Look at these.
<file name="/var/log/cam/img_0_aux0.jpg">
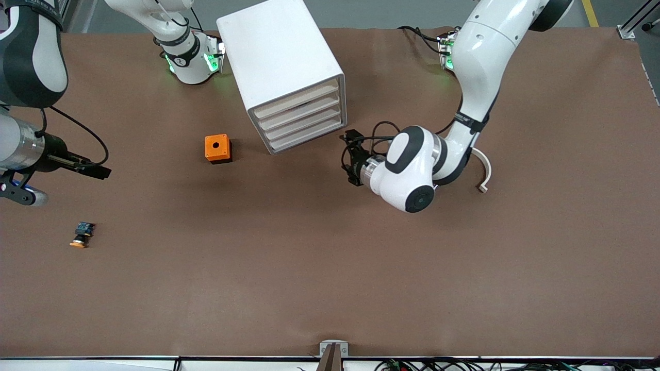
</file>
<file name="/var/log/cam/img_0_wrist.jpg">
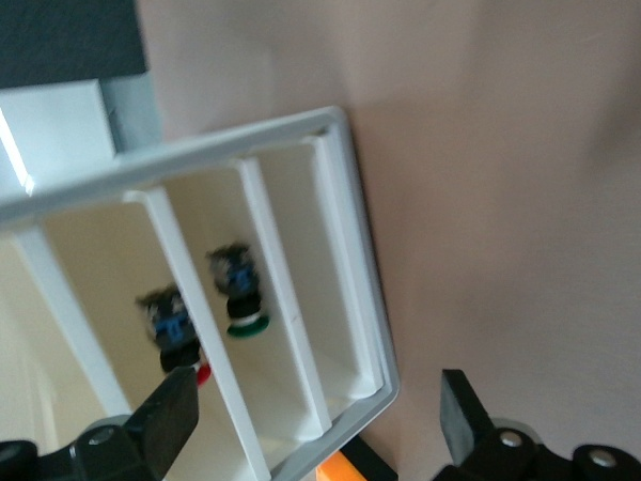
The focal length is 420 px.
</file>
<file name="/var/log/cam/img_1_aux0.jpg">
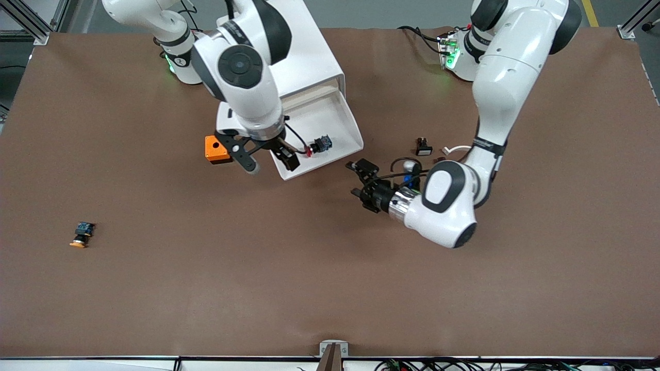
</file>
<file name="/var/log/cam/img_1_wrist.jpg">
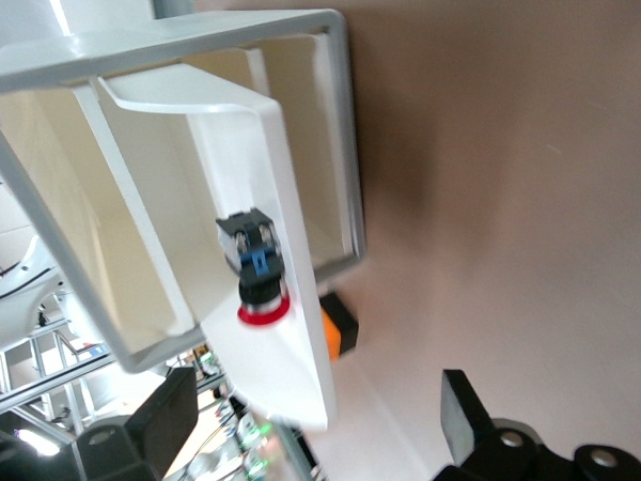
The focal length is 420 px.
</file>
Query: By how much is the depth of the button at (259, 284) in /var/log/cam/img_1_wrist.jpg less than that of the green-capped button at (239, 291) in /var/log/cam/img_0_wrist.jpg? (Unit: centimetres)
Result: 7.2 centimeters
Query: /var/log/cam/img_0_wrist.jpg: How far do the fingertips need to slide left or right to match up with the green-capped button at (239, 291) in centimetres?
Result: Left 7.9 centimeters
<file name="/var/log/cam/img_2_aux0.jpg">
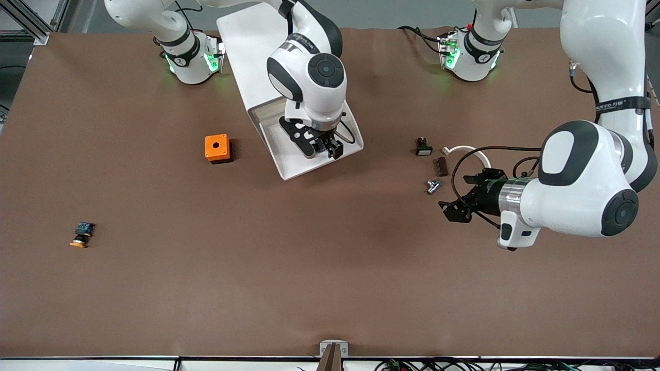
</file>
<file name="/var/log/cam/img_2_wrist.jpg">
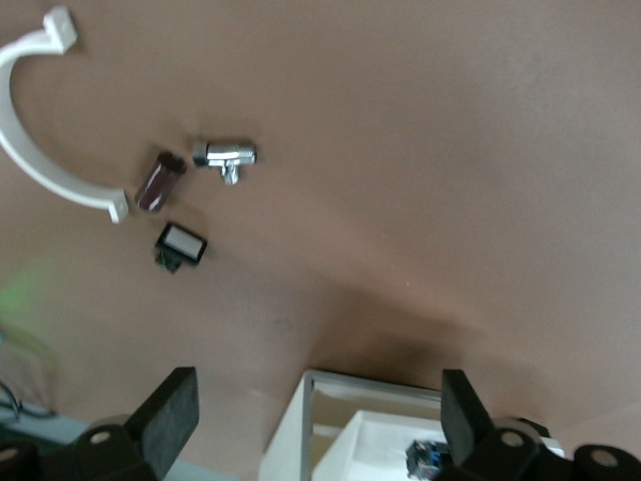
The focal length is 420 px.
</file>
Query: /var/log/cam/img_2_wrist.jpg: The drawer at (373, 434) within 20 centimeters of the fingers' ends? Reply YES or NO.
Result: NO
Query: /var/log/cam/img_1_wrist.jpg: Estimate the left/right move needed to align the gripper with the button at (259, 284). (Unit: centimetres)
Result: Left 4.7 centimeters
